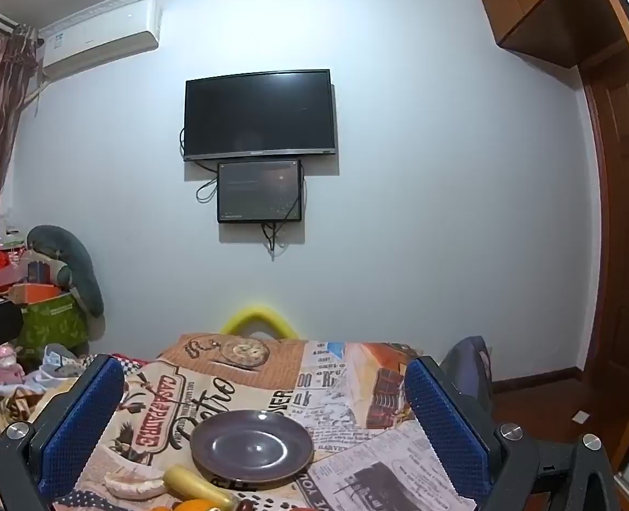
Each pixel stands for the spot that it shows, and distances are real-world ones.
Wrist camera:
What's the straight distance from the point at (219, 189) over to the point at (108, 260)?
It's about 2.5 ft.

Please verify whether the lens is less than 7 ft from the point at (219, 189). Return a boolean.
True

Is the point at (321, 440) at less than 2 ft from the camera? Return a boolean.
True

Give me the depth of the point at (336, 268).
5.2 ft, roughly.

